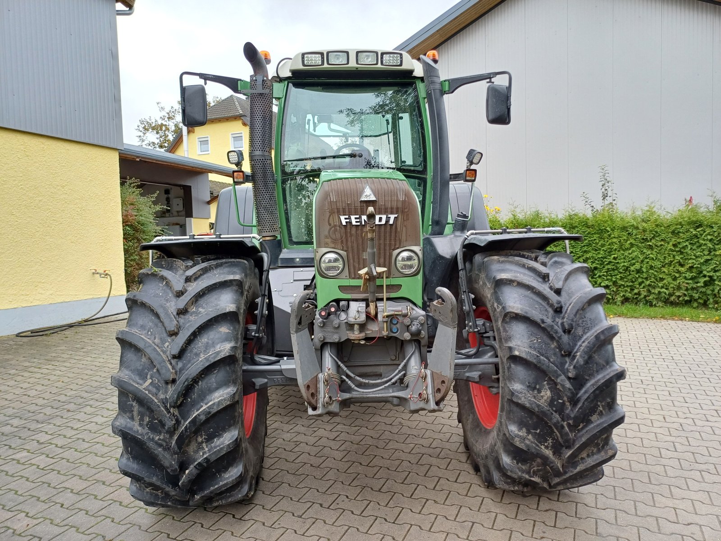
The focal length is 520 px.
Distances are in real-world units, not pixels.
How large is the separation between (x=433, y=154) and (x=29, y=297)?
6.91 meters

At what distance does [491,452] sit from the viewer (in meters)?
2.68

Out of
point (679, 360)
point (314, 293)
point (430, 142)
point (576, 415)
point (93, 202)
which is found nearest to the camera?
point (576, 415)

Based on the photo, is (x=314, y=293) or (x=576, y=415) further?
(x=314, y=293)

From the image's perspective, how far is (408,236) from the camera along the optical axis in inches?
109

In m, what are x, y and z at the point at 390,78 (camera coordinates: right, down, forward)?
(0.20, -1.32, 3.58)

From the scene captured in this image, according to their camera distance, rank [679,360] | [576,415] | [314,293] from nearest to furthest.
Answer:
[576,415] < [314,293] < [679,360]

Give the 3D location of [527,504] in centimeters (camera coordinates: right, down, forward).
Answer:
(90, 127, 280)

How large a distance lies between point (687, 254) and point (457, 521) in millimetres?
7458

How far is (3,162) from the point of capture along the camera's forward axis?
289 inches

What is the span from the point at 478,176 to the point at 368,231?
1055 cm

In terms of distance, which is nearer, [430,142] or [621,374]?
[621,374]

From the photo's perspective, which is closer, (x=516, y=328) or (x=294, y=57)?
(x=516, y=328)

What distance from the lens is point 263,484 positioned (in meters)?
3.10

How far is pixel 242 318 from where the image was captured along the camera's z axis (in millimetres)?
2648

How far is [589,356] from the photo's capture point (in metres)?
2.38

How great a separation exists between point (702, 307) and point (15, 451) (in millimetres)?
9420

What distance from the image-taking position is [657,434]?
12.6ft

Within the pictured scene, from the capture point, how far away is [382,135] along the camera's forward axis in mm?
3631

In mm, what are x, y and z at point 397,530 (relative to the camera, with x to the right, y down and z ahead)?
(185, 1295, 2584)

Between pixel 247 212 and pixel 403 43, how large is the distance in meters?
9.28

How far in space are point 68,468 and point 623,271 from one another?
27.6ft

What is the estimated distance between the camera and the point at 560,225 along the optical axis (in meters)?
9.26
